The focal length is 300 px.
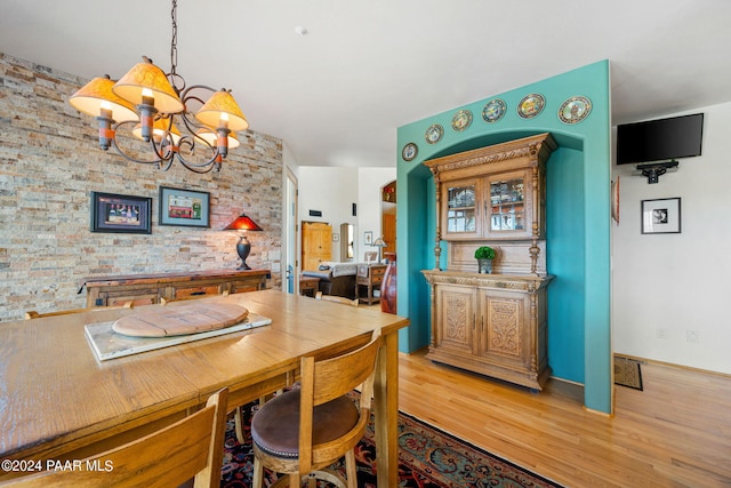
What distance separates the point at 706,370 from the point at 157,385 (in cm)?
452

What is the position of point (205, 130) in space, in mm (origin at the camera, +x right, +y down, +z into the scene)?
(-1088, -767, 2010)

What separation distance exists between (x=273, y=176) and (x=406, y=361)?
2914 mm

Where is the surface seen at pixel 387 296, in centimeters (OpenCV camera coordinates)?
(31, 72, 406)

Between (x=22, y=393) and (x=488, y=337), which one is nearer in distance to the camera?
(x=22, y=393)

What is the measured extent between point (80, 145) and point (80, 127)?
16cm

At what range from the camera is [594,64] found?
228cm

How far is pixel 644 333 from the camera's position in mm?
3227

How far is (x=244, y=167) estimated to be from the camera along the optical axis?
149 inches

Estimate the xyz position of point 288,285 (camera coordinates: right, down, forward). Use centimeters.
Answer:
(-118, 63, 452)

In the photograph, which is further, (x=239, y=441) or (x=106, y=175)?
(x=106, y=175)

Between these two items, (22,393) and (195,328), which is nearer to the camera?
(22,393)

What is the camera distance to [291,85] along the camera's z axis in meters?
2.71

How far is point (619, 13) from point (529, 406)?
8.98ft

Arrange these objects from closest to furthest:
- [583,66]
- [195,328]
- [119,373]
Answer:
[119,373] < [195,328] < [583,66]

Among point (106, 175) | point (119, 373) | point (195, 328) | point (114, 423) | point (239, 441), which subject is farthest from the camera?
point (106, 175)

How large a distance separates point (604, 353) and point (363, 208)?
30.3ft

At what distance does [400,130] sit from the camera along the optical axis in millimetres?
3596

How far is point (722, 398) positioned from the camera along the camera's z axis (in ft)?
7.95

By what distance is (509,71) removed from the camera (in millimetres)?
2436

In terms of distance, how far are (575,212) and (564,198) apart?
16 centimetres

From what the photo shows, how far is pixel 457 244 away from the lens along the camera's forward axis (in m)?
3.40

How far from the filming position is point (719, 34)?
1972 millimetres
